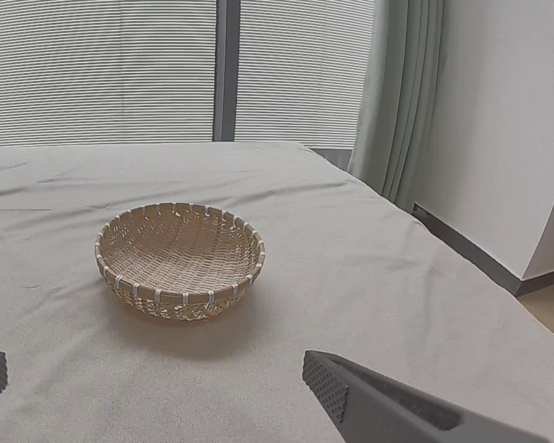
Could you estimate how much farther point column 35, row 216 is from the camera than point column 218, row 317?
0.13 m
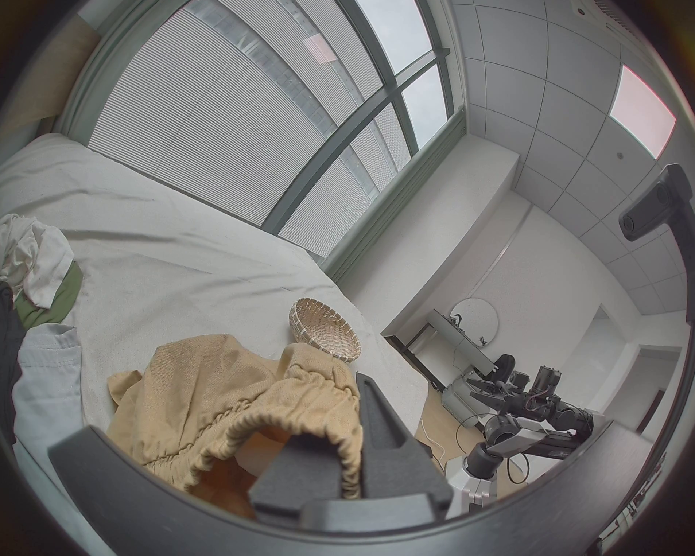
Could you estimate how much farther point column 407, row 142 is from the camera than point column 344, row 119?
0.44 m
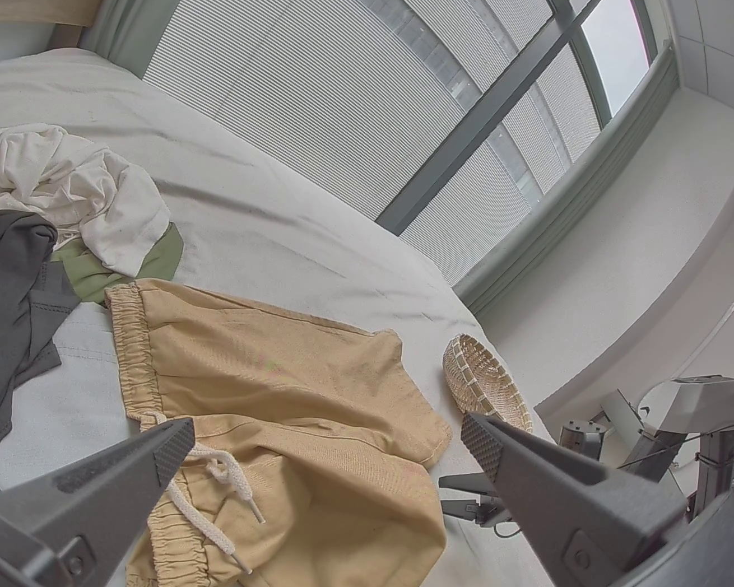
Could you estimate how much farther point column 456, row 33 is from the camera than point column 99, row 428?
0.90 m
